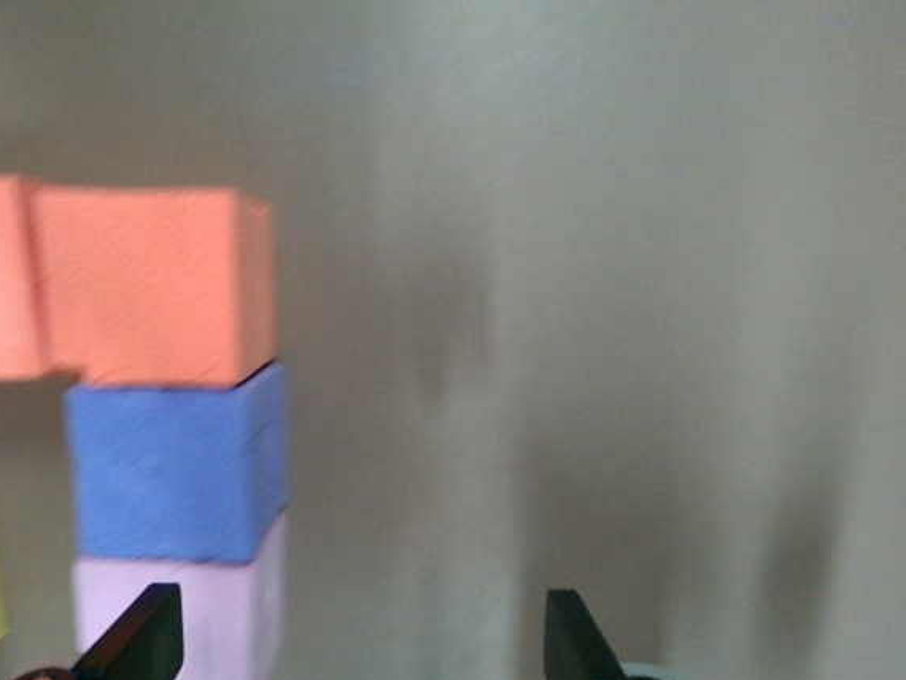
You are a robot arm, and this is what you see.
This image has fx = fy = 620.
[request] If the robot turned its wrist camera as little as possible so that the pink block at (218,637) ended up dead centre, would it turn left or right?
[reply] left
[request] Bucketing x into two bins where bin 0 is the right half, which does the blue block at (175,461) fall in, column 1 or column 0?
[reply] column 1
